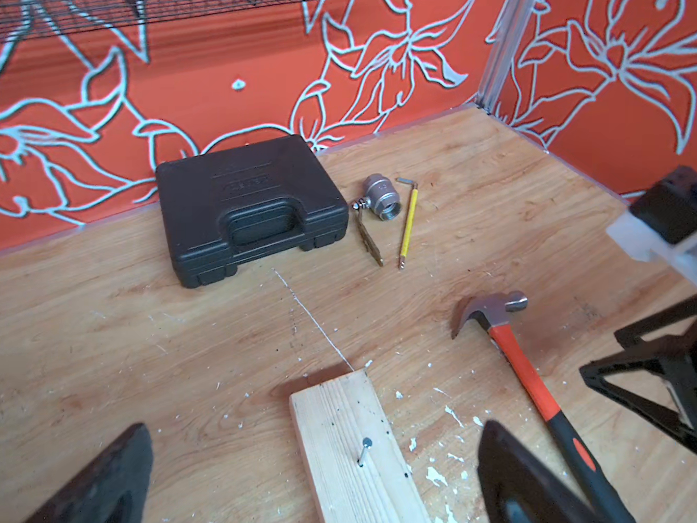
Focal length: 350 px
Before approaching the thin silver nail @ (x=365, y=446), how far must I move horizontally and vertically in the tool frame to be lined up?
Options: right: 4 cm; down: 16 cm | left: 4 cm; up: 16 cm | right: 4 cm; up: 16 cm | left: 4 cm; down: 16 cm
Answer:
right: 4 cm; down: 16 cm
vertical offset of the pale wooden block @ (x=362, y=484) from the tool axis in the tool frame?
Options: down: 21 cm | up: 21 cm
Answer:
down: 21 cm
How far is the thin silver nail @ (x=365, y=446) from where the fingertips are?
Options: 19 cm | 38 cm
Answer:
19 cm
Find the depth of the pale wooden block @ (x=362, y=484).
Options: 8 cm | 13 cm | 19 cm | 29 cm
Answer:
29 cm
